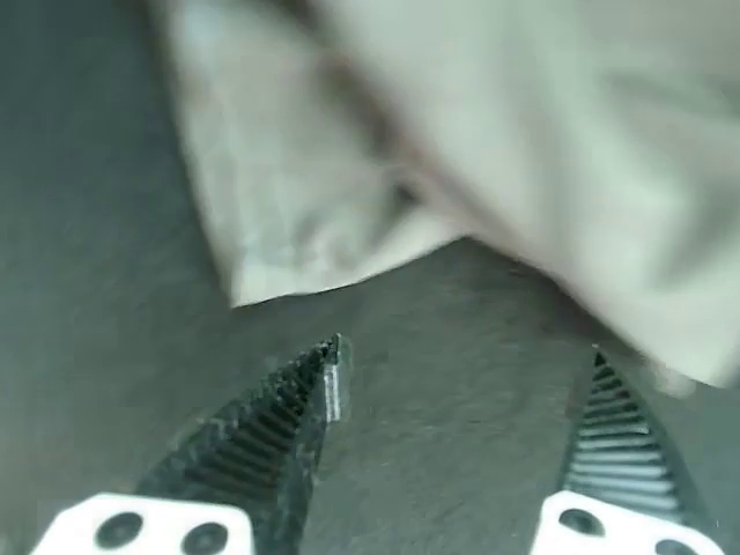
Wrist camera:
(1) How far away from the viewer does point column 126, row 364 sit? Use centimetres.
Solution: 21.2 centimetres
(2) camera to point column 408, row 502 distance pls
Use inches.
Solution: 9.1 inches
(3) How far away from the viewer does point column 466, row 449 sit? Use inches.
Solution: 8.7 inches
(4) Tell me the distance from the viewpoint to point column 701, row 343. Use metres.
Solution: 0.193 metres
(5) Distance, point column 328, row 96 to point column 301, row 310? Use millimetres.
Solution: 78 millimetres
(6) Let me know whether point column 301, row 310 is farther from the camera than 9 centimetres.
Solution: Yes
